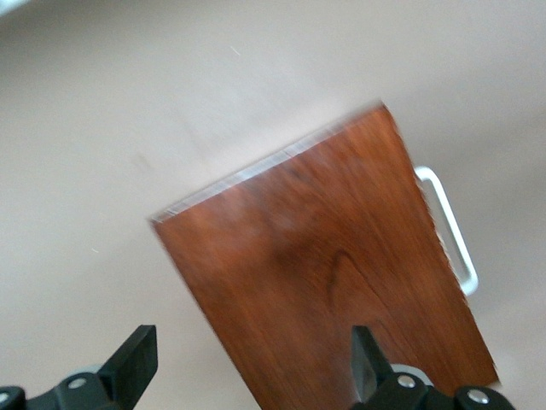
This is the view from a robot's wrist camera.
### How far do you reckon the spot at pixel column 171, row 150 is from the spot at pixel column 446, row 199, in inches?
17.7 inches.

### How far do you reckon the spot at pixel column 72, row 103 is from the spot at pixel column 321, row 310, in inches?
18.6 inches.

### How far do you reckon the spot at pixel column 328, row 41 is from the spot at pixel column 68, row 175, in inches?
17.8 inches.

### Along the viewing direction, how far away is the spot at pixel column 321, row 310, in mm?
347 millimetres.

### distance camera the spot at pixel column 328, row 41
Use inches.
19.3 inches.

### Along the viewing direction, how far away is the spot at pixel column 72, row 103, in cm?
50.2 centimetres.

